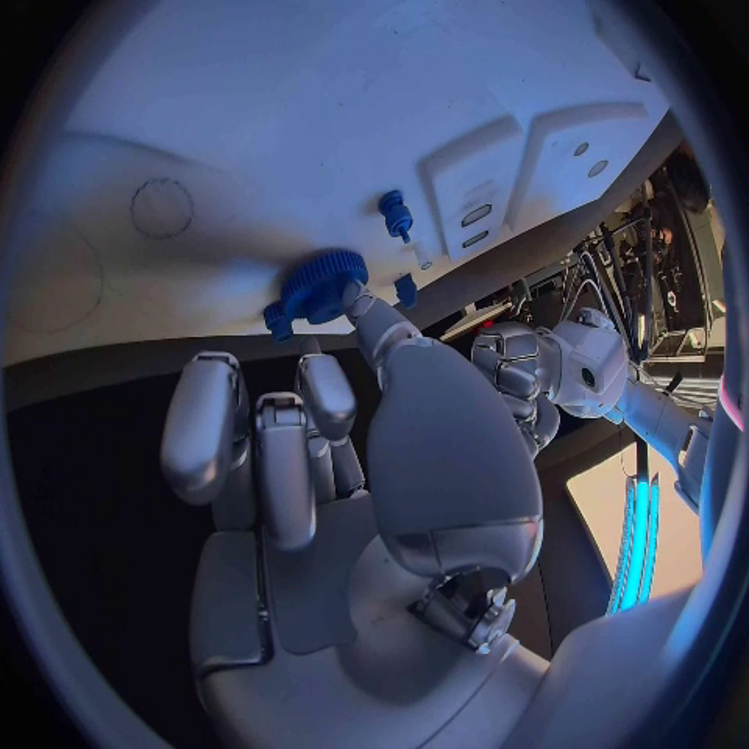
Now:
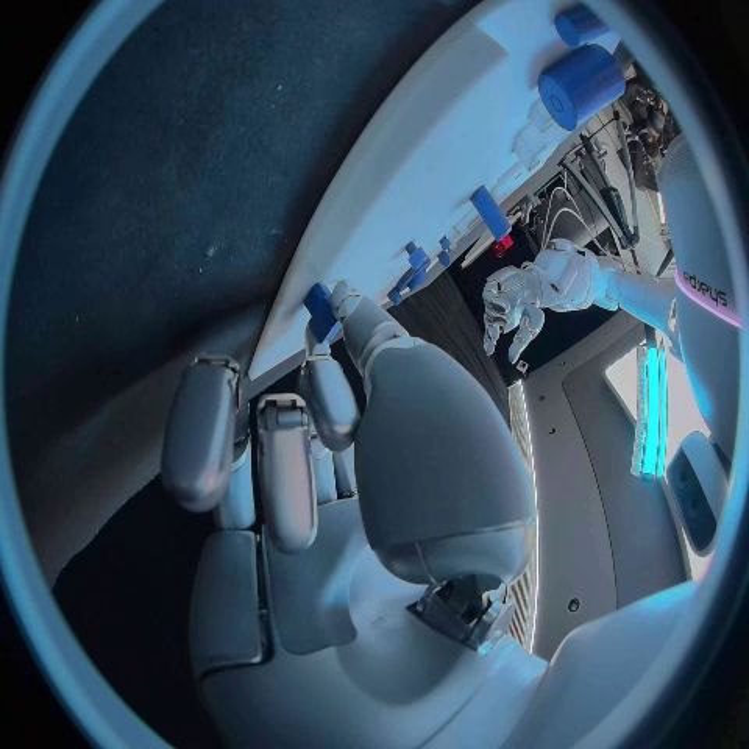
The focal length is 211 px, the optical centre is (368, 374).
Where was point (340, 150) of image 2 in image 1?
out of view
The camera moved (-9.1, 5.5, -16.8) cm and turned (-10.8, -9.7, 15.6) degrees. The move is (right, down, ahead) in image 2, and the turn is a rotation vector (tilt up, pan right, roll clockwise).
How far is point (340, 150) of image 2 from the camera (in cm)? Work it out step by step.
In image 1: out of view, so can't triangulate
Depth by eye ≈ 6.0 cm
